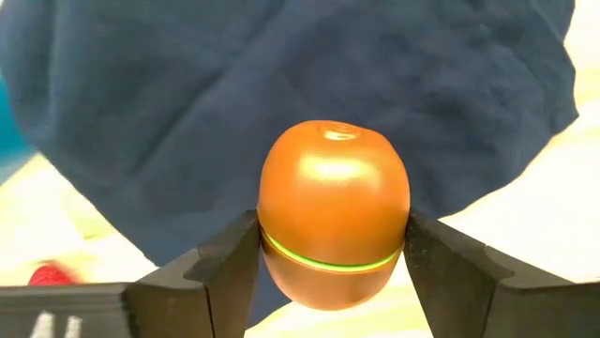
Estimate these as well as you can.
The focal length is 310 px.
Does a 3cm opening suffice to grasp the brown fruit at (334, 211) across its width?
nope
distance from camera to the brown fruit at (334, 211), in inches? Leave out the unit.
3.3
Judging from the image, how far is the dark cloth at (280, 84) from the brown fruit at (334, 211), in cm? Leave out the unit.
7.0
